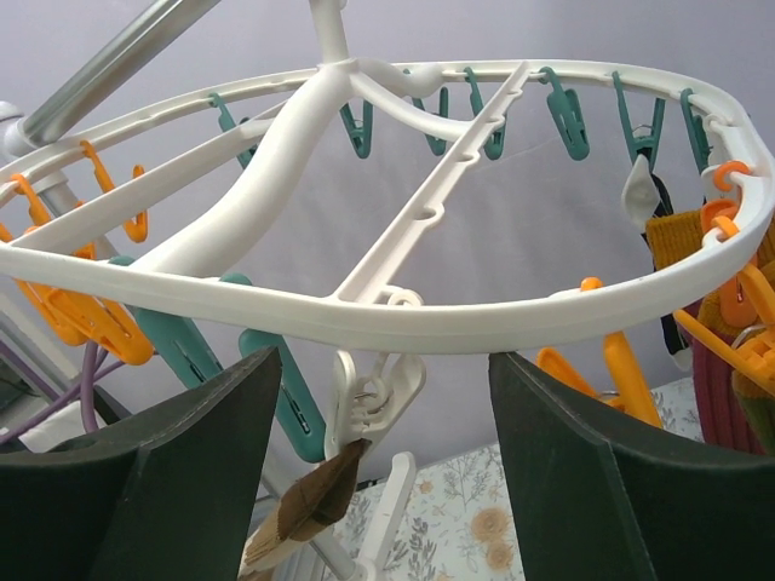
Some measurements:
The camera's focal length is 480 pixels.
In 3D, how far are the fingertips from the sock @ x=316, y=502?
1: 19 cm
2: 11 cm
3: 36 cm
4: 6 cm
4
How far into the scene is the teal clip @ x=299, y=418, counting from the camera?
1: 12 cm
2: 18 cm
2
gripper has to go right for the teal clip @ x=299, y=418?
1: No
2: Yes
1
